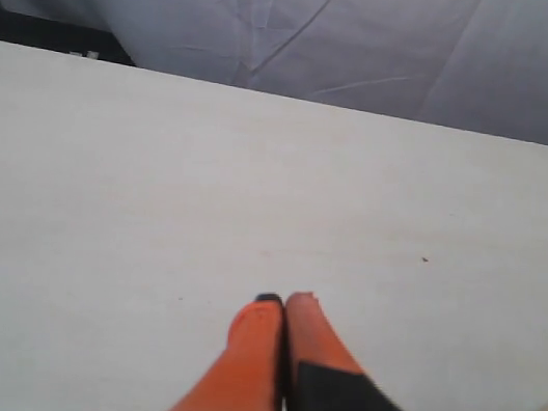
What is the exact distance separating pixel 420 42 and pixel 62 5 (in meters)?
0.530

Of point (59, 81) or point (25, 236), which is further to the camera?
point (59, 81)

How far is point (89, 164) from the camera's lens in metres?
0.443

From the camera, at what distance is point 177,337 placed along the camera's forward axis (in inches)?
14.47

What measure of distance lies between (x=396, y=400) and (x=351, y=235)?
5.79 inches

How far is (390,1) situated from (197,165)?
12.98 inches

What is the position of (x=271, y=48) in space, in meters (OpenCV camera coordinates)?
(-0.003, -0.209, 0.676)

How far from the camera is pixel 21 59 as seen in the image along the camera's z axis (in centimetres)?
50.3

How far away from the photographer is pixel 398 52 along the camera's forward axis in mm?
672

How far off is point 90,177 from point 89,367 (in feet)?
0.538

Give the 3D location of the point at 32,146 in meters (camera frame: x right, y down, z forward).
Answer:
(-0.205, -0.050, 0.440)

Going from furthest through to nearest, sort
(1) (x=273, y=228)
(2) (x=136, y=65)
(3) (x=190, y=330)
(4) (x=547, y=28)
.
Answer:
(2) (x=136, y=65), (4) (x=547, y=28), (1) (x=273, y=228), (3) (x=190, y=330)

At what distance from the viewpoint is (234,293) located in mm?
400

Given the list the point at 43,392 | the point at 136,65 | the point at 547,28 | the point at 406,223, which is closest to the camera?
the point at 43,392

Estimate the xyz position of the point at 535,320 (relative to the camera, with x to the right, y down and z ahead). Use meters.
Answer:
(0.232, 0.102, 0.458)

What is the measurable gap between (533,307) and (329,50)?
0.398 m

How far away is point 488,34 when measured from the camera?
64.5 centimetres

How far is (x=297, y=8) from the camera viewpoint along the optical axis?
2.064 ft

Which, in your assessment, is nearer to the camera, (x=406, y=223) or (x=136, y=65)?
(x=406, y=223)

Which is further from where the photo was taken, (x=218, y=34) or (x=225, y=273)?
(x=218, y=34)

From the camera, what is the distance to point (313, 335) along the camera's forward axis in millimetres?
94

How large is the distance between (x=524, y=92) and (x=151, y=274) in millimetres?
587

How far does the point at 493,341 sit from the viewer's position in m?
0.433
